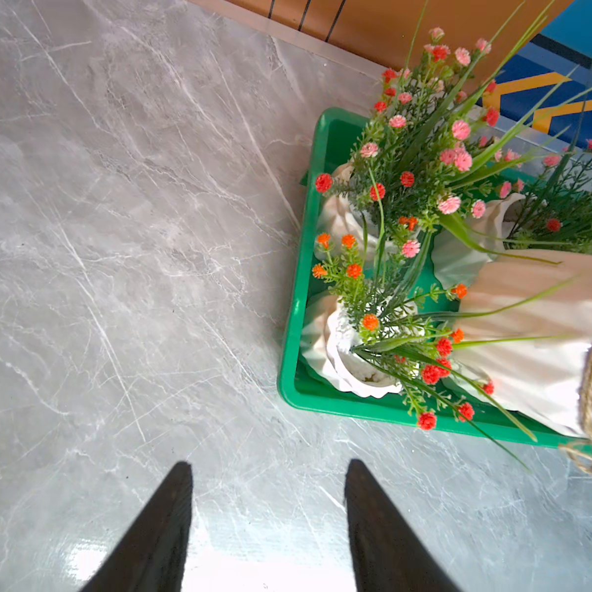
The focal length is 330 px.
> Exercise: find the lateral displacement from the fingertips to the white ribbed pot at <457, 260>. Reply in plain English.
The off-center distance of the white ribbed pot at <457, 260> from the gripper centerline is 186 millimetres right.
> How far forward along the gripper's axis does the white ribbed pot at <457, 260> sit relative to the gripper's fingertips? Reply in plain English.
In the gripper's forward direction, the gap from the tips to the white ribbed pot at <457, 260> measures 248 millimetres.
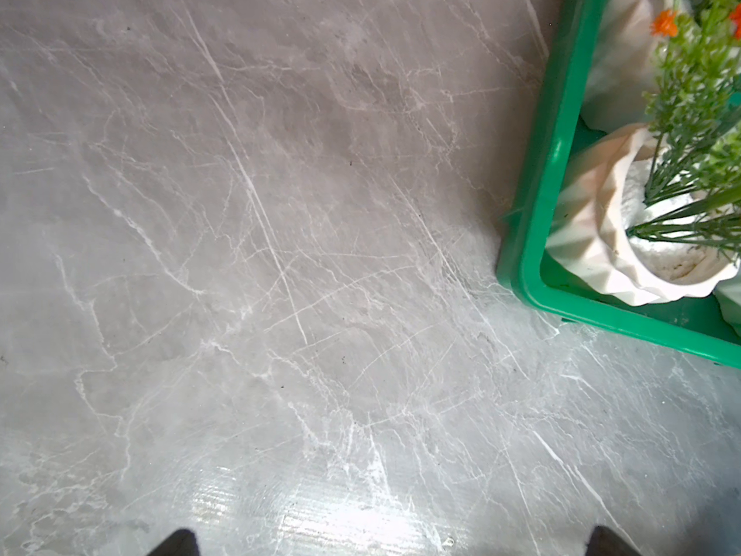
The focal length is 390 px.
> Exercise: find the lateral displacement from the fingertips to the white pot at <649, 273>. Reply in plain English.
The off-center distance of the white pot at <649, 273> from the gripper centerline is 120 millimetres right.
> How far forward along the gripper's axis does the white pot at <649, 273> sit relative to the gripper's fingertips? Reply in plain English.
In the gripper's forward direction, the gap from the tips to the white pot at <649, 273> measures 114 millimetres.
